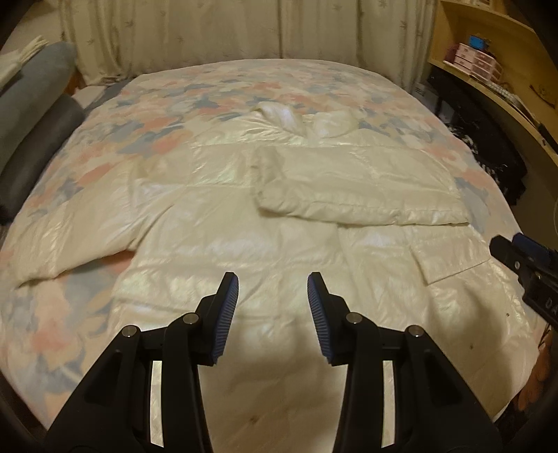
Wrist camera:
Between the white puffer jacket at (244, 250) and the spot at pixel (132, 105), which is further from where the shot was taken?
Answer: the spot at pixel (132, 105)
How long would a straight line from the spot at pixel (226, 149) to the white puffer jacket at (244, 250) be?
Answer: 0.224 m
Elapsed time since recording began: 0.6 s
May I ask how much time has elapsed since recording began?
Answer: 0.6 s
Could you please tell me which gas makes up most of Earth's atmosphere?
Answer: Nitrogen
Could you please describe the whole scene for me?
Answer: A shiny cream jacket is laid out on a bed with a pastel patterned cover, with one sleeve stretched out to the left and the other folded across it. Pale curtains hang behind the bed, and a wooden shelf holding a few items stands on the right. Black gripper parts reach in from the bottom and right edges.
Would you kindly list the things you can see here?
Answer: I can see a cream jacket, a bed with a patterned cover, curtains, grey cushions, a wooden shelf with boxes on it, a dark bag-like item and black gripper parts.
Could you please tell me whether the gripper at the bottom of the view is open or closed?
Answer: The gripper is open, with a clear gap between its two black fingers.
